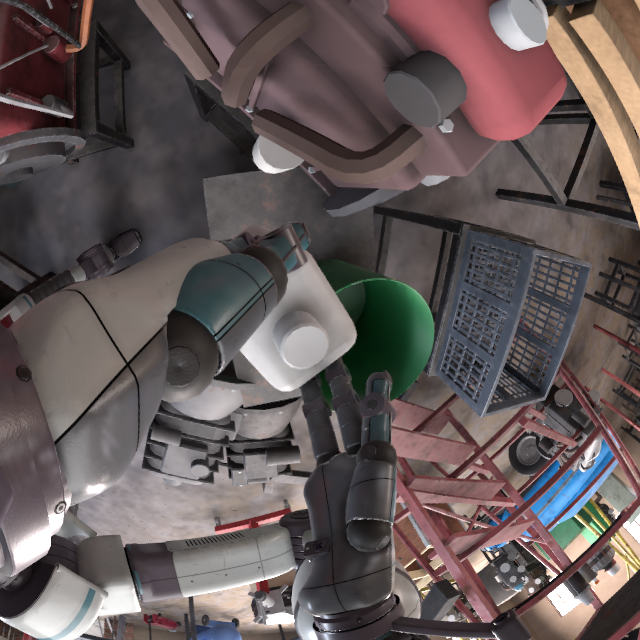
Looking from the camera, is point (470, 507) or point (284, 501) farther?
point (470, 507)

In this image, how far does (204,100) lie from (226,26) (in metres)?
0.705

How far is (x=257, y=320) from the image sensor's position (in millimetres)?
121

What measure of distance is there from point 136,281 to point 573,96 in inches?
117.44

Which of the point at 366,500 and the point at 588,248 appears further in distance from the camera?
the point at 588,248

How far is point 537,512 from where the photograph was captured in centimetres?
227.9

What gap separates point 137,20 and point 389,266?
179.3 cm

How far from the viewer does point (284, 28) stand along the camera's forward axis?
9.41 inches

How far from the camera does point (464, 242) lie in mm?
950

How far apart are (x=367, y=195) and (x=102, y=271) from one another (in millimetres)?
796

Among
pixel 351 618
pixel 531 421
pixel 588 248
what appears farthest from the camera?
pixel 588 248

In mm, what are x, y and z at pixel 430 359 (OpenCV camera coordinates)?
(396, 142, 1120)

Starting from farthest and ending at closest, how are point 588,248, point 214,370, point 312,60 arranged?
point 588,248 > point 312,60 > point 214,370

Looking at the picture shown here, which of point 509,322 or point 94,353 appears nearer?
point 94,353

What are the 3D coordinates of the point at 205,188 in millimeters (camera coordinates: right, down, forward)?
(-252, -290, 649)

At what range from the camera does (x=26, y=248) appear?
110.5 centimetres

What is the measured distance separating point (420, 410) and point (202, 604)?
148.53 inches

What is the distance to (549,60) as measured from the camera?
0.204 metres

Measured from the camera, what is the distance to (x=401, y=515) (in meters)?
1.375

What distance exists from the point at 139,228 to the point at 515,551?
22.664 ft

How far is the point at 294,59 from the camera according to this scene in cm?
31.3

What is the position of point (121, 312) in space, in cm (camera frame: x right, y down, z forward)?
(-5.2, -0.2, 7.4)

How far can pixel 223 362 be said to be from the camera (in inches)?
4.10
